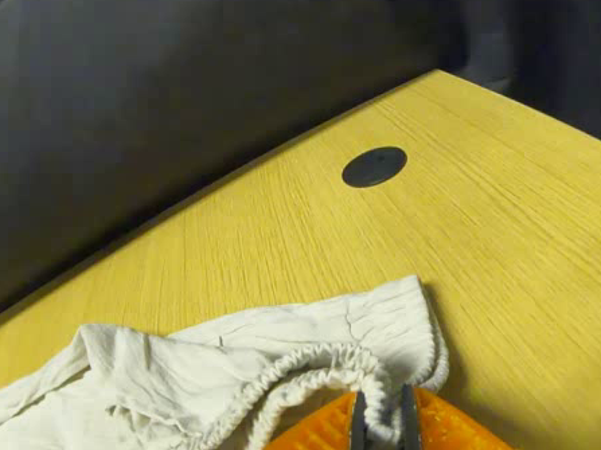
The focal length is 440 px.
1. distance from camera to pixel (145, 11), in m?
approximately 0.310 m
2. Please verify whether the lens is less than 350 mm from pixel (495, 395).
yes
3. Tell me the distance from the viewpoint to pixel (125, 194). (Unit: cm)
approximately 41.9 cm
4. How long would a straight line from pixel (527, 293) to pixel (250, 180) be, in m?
approximately 0.300 m
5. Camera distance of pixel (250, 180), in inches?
approximately 17.0 in
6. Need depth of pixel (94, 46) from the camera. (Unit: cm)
approximately 31.1 cm
